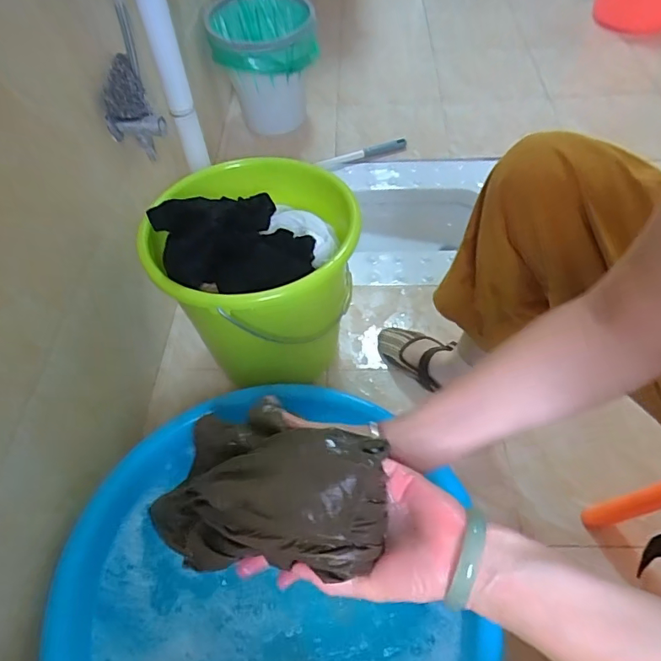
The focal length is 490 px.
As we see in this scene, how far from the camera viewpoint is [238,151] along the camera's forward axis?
1402 millimetres

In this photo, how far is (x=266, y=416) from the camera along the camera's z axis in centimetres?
45.4

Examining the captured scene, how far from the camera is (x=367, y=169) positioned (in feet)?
4.08

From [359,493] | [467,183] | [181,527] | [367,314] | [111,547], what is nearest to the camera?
[359,493]

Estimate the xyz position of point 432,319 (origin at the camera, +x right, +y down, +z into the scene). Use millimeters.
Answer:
(200, -21, 966)

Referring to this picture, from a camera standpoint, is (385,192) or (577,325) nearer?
(577,325)

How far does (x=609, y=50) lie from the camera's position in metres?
1.47

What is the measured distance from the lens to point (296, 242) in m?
0.73

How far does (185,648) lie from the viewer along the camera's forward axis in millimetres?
556

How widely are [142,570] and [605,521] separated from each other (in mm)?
635

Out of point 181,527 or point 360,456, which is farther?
point 181,527

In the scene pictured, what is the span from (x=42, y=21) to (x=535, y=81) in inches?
52.69

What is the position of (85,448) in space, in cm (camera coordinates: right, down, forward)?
(-33.7, 16.3, 67.5)

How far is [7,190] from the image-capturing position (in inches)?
21.19

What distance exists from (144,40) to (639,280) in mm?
790

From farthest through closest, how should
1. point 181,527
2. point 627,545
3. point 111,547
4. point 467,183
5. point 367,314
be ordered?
point 467,183
point 367,314
point 627,545
point 111,547
point 181,527

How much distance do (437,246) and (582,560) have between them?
77.1cm

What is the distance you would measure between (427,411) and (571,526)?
0.47 meters

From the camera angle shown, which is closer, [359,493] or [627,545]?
[359,493]

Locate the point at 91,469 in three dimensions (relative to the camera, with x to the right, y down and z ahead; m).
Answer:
(-0.334, 0.194, 0.685)

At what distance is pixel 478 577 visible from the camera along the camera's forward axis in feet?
1.00

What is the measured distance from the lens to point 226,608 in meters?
0.58

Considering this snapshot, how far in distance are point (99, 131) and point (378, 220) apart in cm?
69.3
